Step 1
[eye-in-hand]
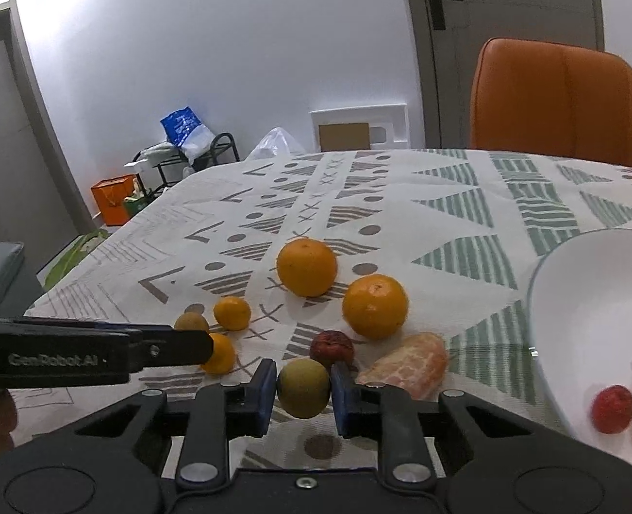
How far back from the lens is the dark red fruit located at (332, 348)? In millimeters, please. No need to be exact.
roughly 176 millimetres
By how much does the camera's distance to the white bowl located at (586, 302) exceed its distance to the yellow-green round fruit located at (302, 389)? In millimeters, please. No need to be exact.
roughly 46 millimetres
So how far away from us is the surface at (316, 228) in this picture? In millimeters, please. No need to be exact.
roughly 313 millimetres
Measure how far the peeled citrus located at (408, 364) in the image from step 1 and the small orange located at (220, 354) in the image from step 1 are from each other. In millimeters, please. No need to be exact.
roughly 101 millimetres
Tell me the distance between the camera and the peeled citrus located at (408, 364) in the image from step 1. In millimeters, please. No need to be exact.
roughly 159 millimetres
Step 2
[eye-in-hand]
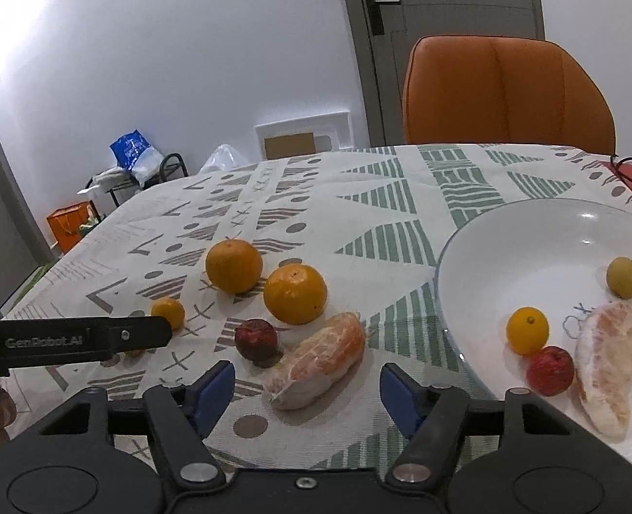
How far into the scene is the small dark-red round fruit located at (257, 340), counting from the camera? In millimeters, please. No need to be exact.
roughly 187 millimetres
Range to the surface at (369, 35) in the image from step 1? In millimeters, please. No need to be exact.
roughly 1278 millimetres
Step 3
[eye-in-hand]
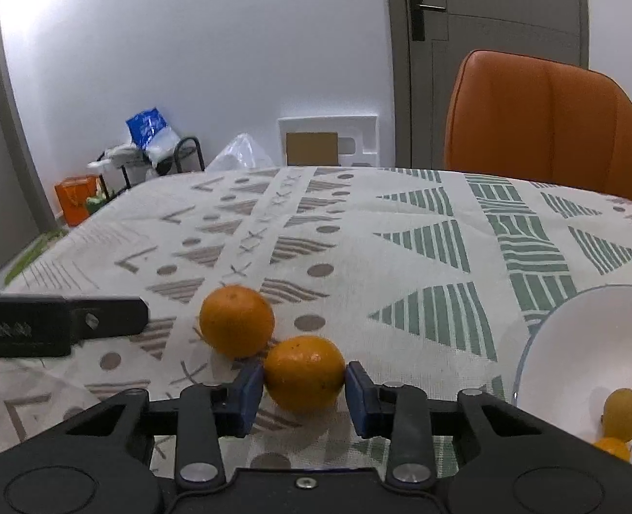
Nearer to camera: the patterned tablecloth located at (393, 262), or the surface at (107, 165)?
the patterned tablecloth located at (393, 262)
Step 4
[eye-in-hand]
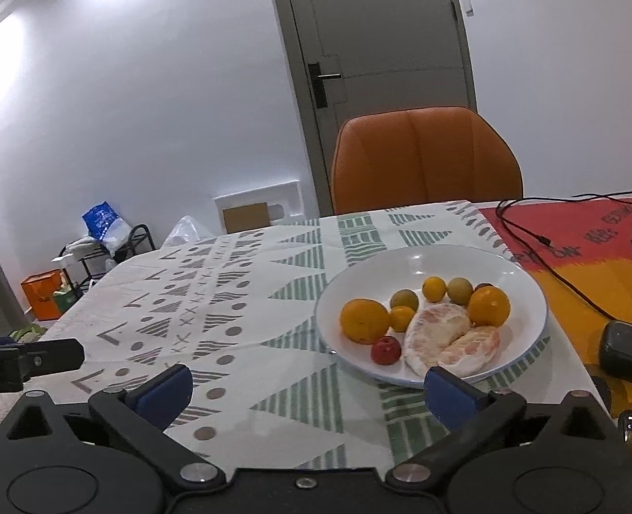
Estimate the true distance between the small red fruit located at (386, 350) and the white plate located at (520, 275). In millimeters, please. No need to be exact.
roughly 144 millimetres
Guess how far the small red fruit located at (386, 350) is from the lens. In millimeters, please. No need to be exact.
roughly 257 millimetres
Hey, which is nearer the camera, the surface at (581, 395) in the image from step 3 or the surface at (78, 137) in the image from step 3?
the surface at (581, 395) in the image from step 3
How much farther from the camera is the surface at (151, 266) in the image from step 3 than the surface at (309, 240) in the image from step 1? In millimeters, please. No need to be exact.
44 millimetres
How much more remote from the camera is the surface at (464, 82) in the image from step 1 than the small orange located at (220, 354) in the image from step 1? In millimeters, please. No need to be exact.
roughly 1072 millimetres
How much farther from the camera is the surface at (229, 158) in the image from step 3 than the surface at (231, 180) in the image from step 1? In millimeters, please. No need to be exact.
993 millimetres
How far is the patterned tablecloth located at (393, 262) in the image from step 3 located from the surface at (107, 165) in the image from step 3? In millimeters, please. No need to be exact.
roughly 1810 millimetres
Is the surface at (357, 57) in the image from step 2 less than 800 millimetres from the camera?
nope
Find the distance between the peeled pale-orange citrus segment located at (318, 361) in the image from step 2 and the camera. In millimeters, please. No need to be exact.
roughly 163 millimetres
